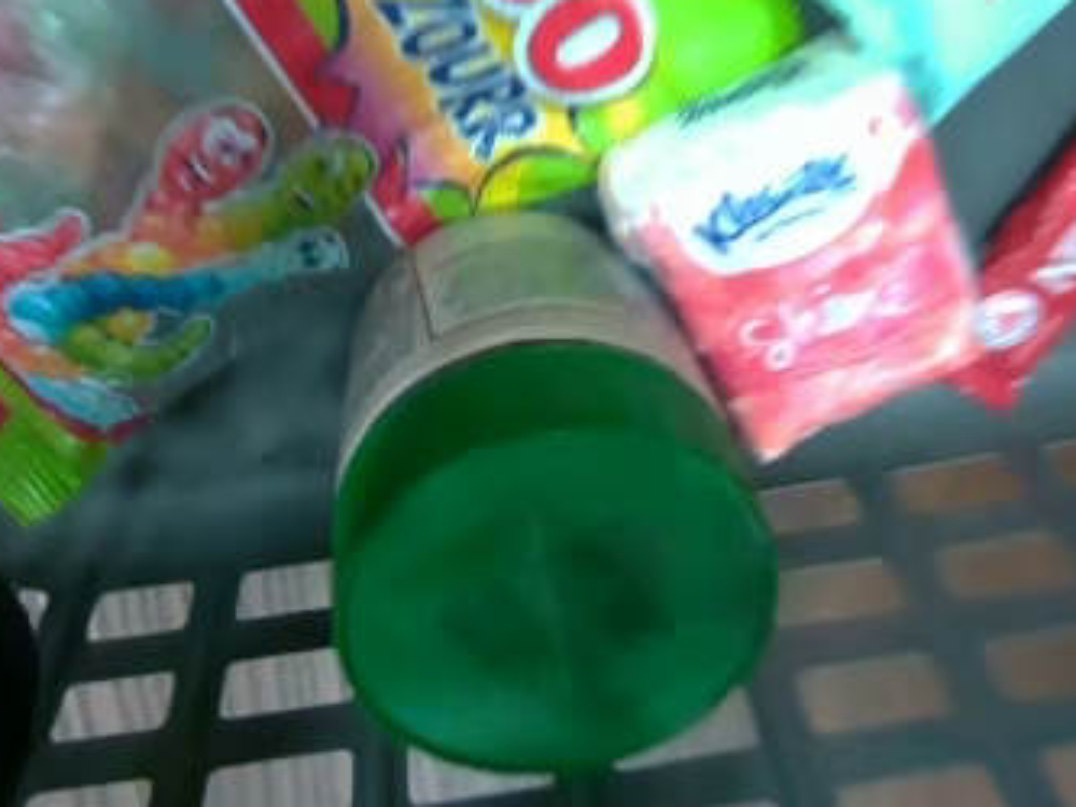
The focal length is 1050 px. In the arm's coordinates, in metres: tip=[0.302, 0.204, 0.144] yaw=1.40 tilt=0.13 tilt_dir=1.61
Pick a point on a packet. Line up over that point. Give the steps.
Packet: pixel (777, 192)
Going straight down, the gripper lands at: (496, 185)
Gap right in the image ≈ 0.052 m
Gap up in the image ≈ 0.000 m
Image right, in the arm's axes = (cos(yaw), sin(yaw)) = (cos(1.40), sin(1.40)) = (0.170, 0.985)
Image up, in the arm's axes = (-sin(yaw), cos(yaw)) = (-0.985, 0.170)
Move = gap right × image right + gap up × image up = 0.052 × (0.170, 0.985) + 0.000 × (-0.985, 0.170) = (0.009, 0.051) m
Goal = tip + move = (0.302, 0.204) + (0.009, 0.051) = (0.311, 0.255) m
Distance to move = √(0.009² + 0.051²) = 0.052 m
Lined up before moving (within 0.02 m)? 0.052 ≥ 0.02, so no
